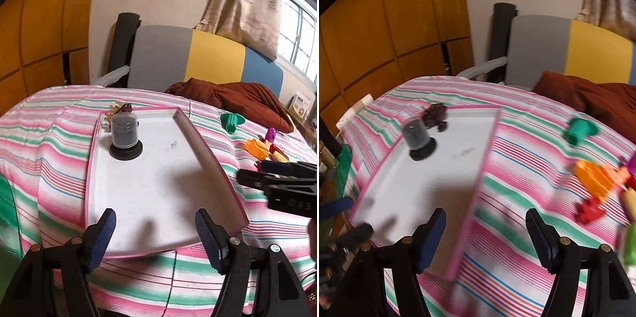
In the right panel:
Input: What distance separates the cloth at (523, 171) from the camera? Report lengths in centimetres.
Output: 21cm.
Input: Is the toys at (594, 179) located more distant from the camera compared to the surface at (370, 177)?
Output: No.
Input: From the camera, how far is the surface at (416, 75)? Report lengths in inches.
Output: 34in.
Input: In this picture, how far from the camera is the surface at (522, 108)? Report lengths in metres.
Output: 0.32m.
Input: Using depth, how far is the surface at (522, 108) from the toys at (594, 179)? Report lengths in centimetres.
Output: 22cm.
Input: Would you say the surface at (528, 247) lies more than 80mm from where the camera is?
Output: Yes.
